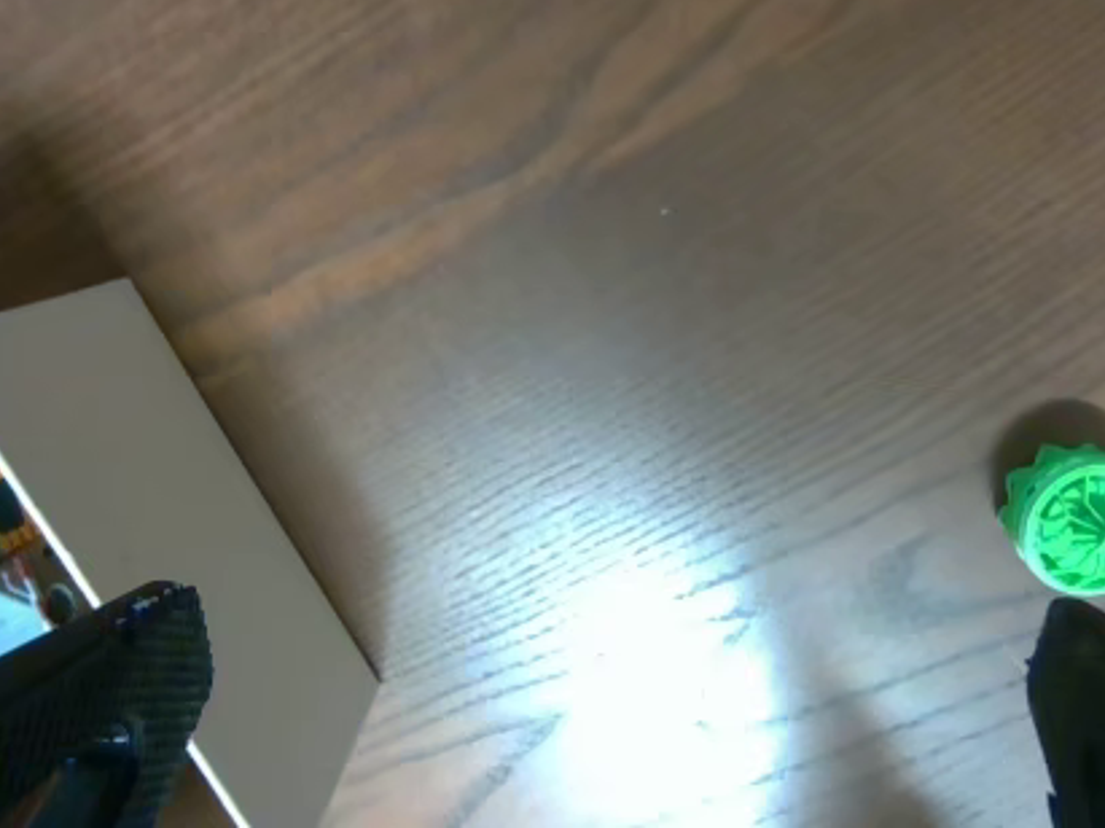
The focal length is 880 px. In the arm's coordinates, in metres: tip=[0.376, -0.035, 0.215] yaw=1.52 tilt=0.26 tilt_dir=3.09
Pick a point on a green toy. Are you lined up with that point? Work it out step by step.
Green toy: pixel (1084, 509)
Where the gripper would land: (610, 329)
Offset right in the picture ≈ 0.168 m
Offset up in the picture ≈ -0.060 m
Picture right, in the arm's axes = (cos(yaw), sin(yaw)) = (cos(1.52), sin(1.52)) = (0.051, 0.999)
Picture up, in the arm's axes = (-sin(yaw), cos(yaw)) = (-0.999, 0.051)
Move = offset right · picture right + offset up · picture up = 0.168 · (0.051, 0.999) + (-0.060) · (-0.999, 0.051) = (0.069, 0.165) m
New position = tip + move = (0.376, -0.035) + (0.069, 0.165) = (0.445, 0.130) m
Length of the move = √(0.069² + 0.165²) = 0.179 m
Lined up (within 0.02 m)? 0.179 ≥ 0.02, so no
